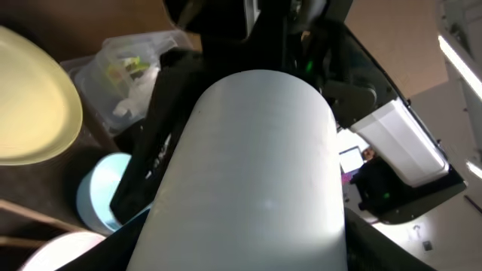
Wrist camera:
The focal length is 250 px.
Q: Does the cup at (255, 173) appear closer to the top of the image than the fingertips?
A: yes
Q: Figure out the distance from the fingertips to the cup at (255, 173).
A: 1.3 inches
